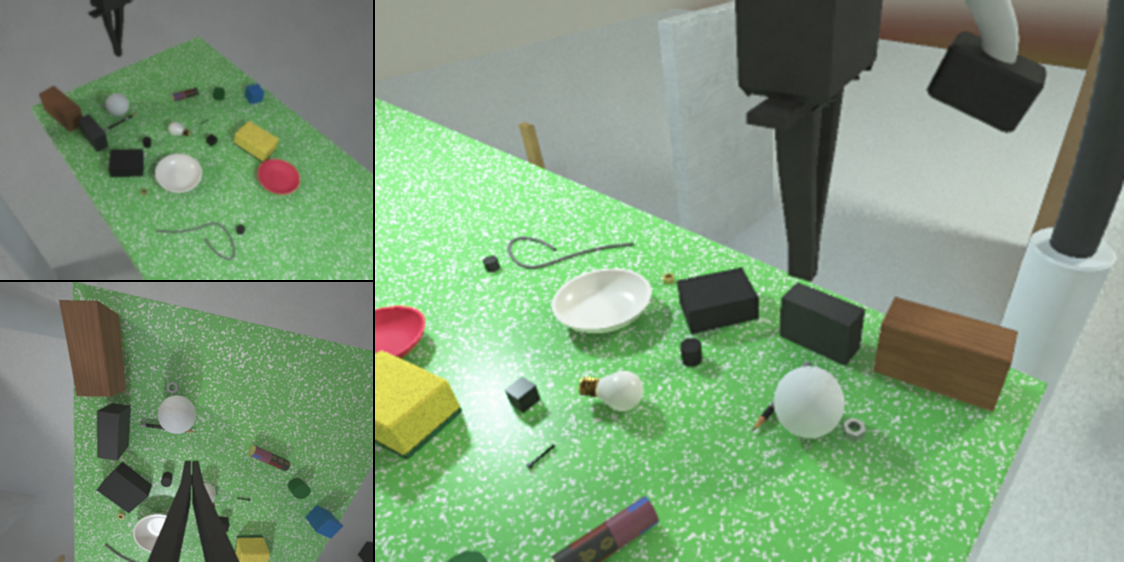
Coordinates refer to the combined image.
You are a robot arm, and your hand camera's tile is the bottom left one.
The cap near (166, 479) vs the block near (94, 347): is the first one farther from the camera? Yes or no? Yes.
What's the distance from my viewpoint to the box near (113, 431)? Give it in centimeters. 25.5 cm.
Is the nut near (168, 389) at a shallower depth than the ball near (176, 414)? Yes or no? No.
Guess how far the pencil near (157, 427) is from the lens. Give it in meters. 0.298 m.
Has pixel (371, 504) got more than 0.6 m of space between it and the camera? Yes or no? Yes.
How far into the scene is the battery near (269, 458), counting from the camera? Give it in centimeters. 29.6 cm.
